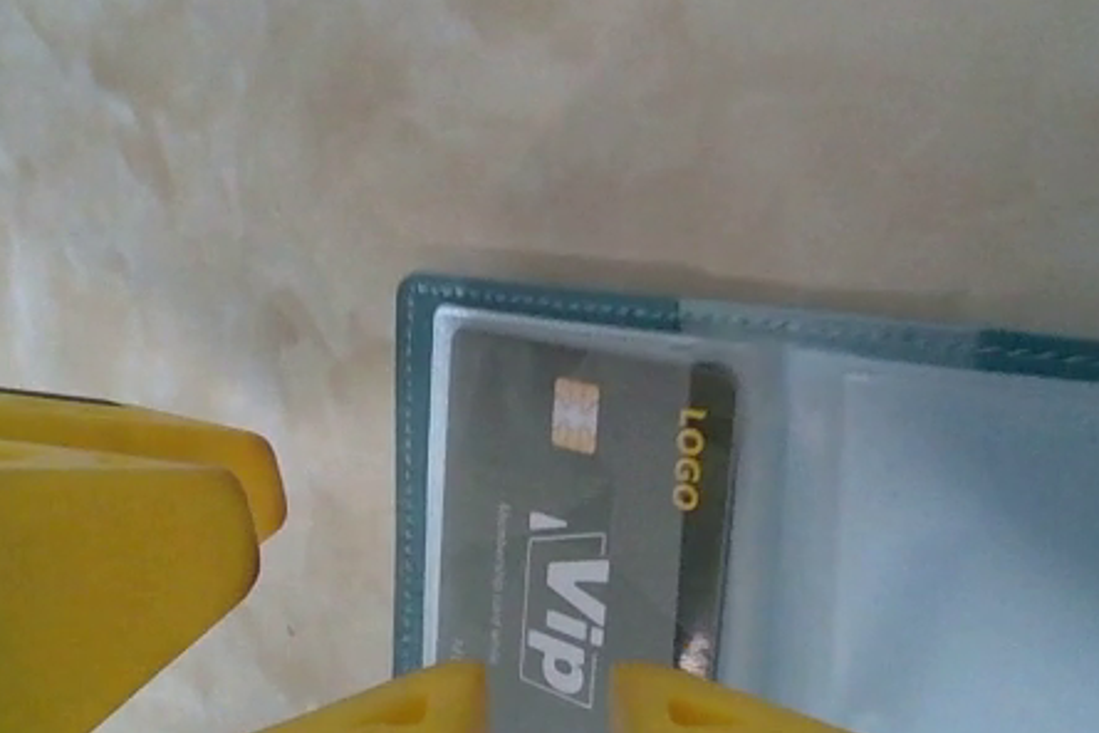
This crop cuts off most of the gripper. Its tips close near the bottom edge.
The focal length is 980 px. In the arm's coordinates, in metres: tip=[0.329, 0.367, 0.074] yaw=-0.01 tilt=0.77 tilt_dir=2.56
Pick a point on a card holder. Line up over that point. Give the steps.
Card holder: at (1035, 560)
Going straight down, the gripper lands at: (787, 580)
Offset right in the image ≈ 0.032 m
Offset up in the image ≈ 0.008 m
Image right, in the arm's axes = (cos(yaw), sin(yaw)) = (cos(-0.01), sin(-0.01)) = (1.000, -0.010)
Image up, in the arm's axes = (-sin(yaw), cos(yaw)) = (0.010, 1.000)
Move = offset right × image right + offset up × image up = 0.032 × (1.000, -0.010) + 0.008 × (0.010, 1.000) = (0.032, 0.008) m
Goal = tip + move = (0.329, 0.367) + (0.032, 0.008) = (0.361, 0.375) m
Distance to move = √(0.032² + 0.008²) = 0.033 m
Lined up already (within 0.02 m)? 0.033 ≥ 0.02, so no
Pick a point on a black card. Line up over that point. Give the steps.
Black card: at (585, 506)
Going straight down, the gripper lands at: (787, 580)
Offset right in the image ≈ -0.035 m
Offset up in the image ≈ 0.005 m
Image right, in the arm's axes = (cos(yaw), sin(yaw)) = (cos(-0.01), sin(-0.01)) = (1.000, -0.010)
Image up, in the arm's axes = (-sin(yaw), cos(yaw)) = (0.010, 1.000)
Move = offset right × image right + offset up × image up = -0.035 × (1.000, -0.010) + 0.005 × (0.010, 1.000) = (-0.035, 0.005) m
Goal = tip + move = (0.329, 0.367) + (-0.035, 0.005) = (0.294, 0.372) m
Distance to move = √((-0.035)² + 0.005²) = 0.035 m
Lined up already (within 0.02 m)? 0.035 ≥ 0.02, so no
